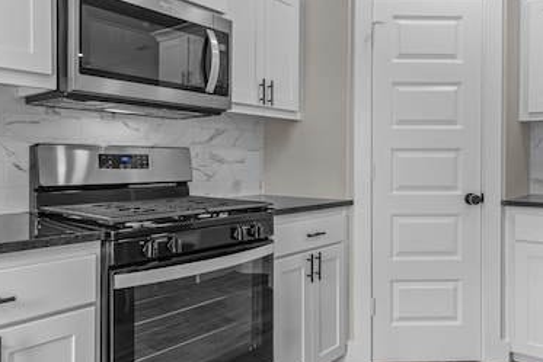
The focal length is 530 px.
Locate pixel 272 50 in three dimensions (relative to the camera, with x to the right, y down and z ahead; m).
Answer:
(0.00, -0.72, 2.98)

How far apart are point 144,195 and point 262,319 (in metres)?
0.78

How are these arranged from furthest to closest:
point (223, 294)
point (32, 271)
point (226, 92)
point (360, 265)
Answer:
point (360, 265), point (226, 92), point (223, 294), point (32, 271)

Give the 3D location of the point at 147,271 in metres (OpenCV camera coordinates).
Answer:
(-0.40, 0.30, 1.71)

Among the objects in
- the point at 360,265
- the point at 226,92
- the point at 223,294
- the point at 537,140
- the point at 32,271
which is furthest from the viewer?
the point at 537,140

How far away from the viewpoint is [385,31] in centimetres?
309

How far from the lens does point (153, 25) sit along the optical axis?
2116 millimetres

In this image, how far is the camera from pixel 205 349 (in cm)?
197

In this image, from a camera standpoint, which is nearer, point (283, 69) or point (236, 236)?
point (236, 236)

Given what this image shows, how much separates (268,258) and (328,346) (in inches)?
33.7

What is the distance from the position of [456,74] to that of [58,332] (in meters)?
2.51

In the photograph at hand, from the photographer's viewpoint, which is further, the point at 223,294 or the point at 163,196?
the point at 163,196

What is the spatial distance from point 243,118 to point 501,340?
6.50 ft

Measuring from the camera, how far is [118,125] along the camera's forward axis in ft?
8.04

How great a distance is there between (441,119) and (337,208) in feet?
2.63

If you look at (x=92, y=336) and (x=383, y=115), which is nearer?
(x=92, y=336)

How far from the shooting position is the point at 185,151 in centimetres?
267

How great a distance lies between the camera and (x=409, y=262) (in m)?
3.07

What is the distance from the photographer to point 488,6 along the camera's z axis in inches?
122

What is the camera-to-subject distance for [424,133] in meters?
3.08

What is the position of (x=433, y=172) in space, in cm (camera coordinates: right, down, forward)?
(91, -4, 307)

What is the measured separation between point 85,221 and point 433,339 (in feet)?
7.19

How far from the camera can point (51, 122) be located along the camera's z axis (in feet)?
7.20
